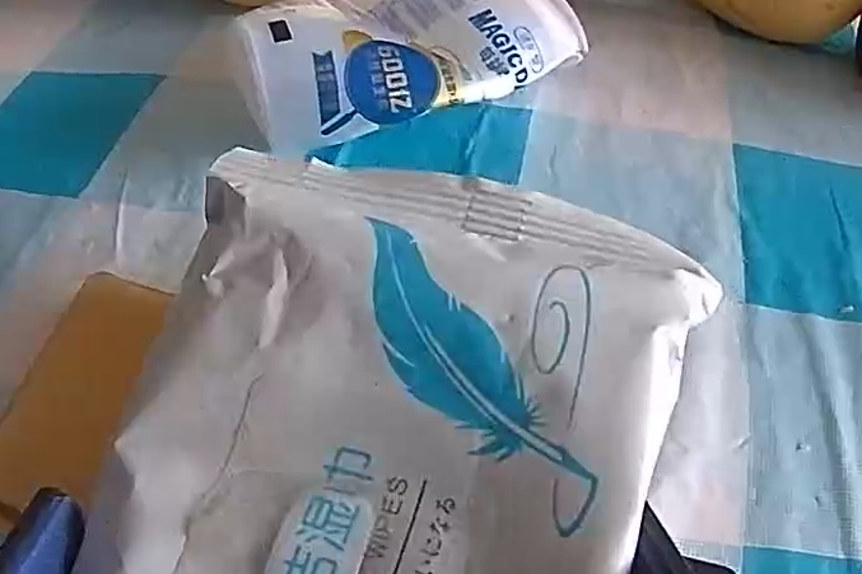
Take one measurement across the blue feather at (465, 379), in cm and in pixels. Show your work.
Real size ≈ 1.3 cm
Edges: (433, 408), (502, 348)
Apparent size = √((502 − 433)² + (408 − 348)²) = 91 px
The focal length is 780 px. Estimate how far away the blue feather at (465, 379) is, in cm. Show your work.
Depth = focal length × real size / apparent size = 780 × 1.3 / 91 = 11.1 cm
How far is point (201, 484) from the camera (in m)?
0.10
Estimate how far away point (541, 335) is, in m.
0.11
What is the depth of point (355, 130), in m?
0.18
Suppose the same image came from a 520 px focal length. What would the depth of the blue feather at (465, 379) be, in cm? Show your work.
Depth = focal length × real size / apparent size = 520 × 1.3 / 91 = 7.4 cm
